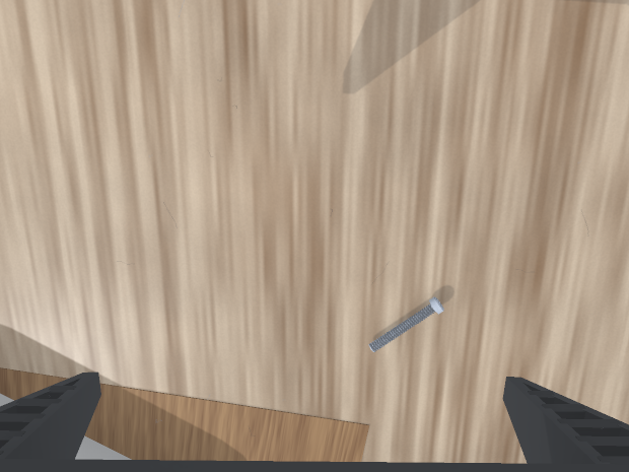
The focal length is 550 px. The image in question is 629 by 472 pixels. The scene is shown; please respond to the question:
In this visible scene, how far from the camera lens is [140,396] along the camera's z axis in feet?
0.74

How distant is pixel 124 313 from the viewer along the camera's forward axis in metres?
0.21

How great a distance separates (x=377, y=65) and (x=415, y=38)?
0.01 meters

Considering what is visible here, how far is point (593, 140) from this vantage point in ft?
0.61

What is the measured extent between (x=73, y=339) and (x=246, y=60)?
130 mm

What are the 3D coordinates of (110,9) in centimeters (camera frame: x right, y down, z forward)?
(-6.7, -7.4, 17.9)

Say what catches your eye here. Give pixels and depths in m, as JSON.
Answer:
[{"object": "bolt", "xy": [407, 324], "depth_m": 0.207}]

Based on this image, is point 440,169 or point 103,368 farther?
point 103,368

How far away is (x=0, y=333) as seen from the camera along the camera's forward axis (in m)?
0.22

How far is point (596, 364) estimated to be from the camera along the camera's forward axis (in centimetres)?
21.4

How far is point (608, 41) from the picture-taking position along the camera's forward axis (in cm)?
17.7

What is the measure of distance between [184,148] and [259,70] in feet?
0.12

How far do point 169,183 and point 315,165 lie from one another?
0.05 meters

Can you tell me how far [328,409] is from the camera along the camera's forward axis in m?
0.23

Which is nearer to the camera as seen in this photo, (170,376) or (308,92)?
(308,92)

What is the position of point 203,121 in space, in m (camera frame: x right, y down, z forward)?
(-0.038, -0.040, 0.189)

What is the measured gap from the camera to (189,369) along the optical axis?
0.727ft
